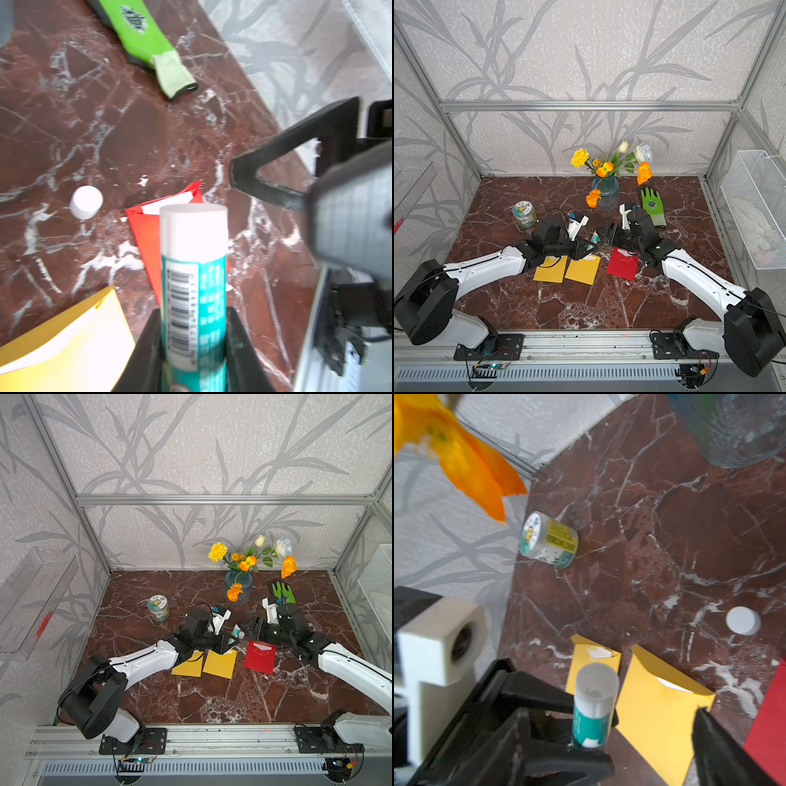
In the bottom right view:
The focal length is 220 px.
viewer distance to the glue stick at (594, 706): 11 cm
